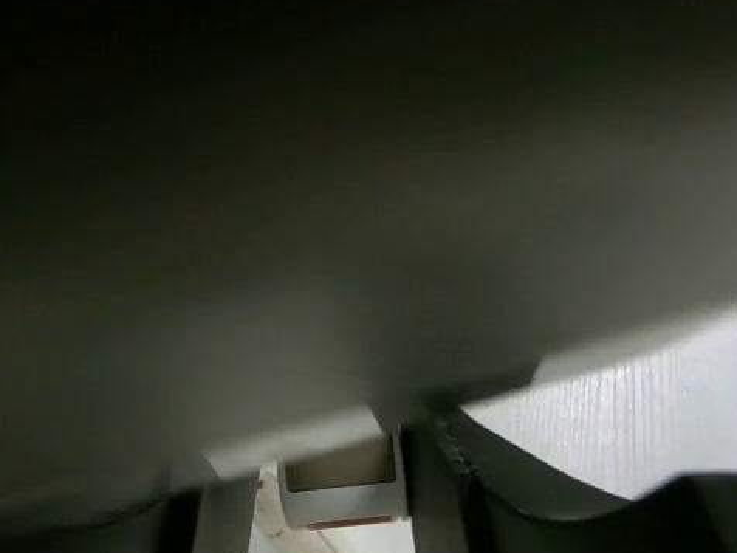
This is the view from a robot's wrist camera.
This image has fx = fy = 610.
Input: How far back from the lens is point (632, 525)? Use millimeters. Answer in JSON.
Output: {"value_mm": 40}
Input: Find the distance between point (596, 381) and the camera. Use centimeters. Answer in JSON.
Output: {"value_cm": 30.4}
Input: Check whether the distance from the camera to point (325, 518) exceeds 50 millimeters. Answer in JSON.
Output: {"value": true}
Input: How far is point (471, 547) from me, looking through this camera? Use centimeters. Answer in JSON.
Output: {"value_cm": 7.0}
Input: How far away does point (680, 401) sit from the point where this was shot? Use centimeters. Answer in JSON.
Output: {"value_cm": 29.9}
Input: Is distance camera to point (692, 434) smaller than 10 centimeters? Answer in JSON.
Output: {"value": false}
